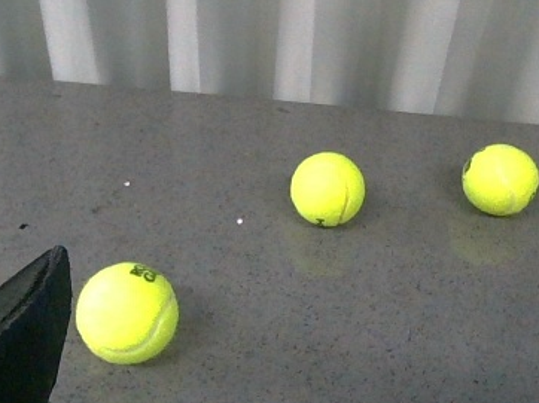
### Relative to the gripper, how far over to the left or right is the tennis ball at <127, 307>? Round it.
Should be 9 cm left.

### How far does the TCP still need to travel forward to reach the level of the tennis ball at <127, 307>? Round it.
Approx. 20 cm.

